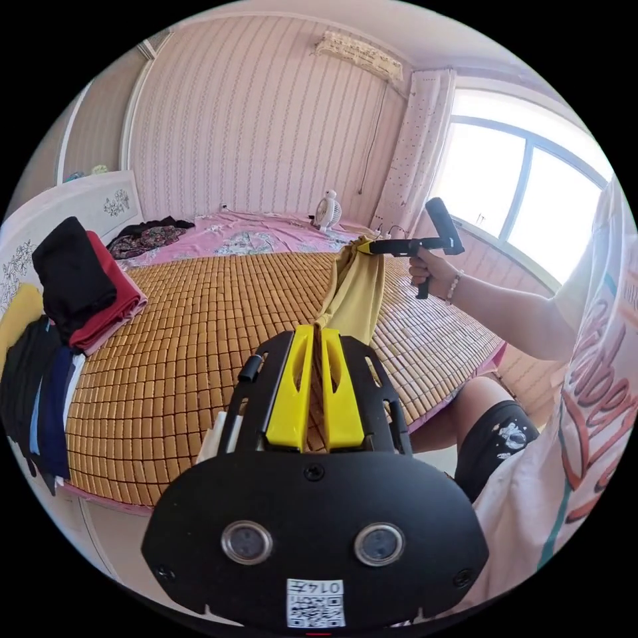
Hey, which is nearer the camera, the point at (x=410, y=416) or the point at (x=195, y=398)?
The point at (x=195, y=398).
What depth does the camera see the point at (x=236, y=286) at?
561 millimetres.
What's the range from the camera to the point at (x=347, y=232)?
1346 millimetres.
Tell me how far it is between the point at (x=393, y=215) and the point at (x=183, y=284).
2091 millimetres.
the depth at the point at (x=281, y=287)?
601 millimetres.
